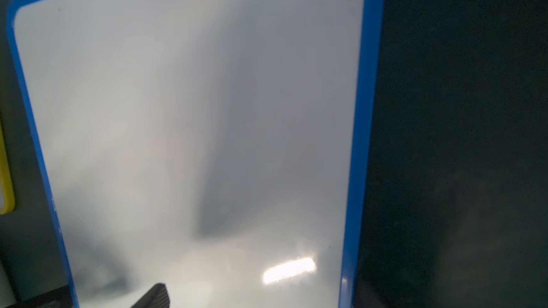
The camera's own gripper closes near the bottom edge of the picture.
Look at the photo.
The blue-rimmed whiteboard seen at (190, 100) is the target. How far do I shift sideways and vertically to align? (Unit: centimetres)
left: 3.2 centimeters, up: 7.3 centimeters

